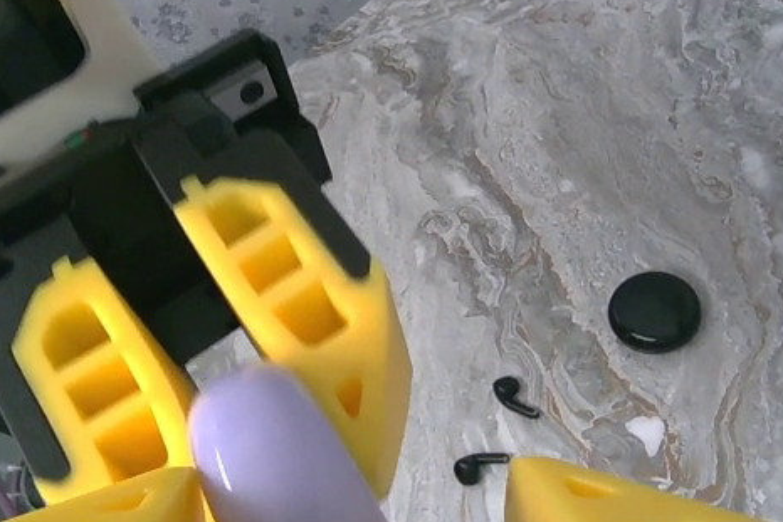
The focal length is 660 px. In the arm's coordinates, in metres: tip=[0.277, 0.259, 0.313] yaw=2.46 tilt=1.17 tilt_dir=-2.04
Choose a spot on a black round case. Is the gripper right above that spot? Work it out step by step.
Black round case: pixel (652, 311)
Going straight down, the gripper lands at: (354, 491)
Gap right in the image ≈ 0.054 m
Gap up in the image ≈ 0.166 m
Image right, in the arm's axes = (cos(yaw), sin(yaw)) = (cos(2.46), sin(2.46)) = (-0.777, 0.630)
Image up, in the arm's axes = (-sin(yaw), cos(yaw)) = (-0.630, -0.777)
Move = gap right * image right + gap up * image up = 0.054 * (-0.777, 0.630) + 0.166 * (-0.630, -0.777) = (-0.147, -0.095) m
Target = tip + move = (0.277, 0.259) + (-0.147, -0.095) = (0.130, 0.164) m
Distance to move = sqrt((-0.147)^2 + (-0.095)^2) = 0.175 m
Lined up (within 0.02 m)? 0.175 >= 0.02, so no
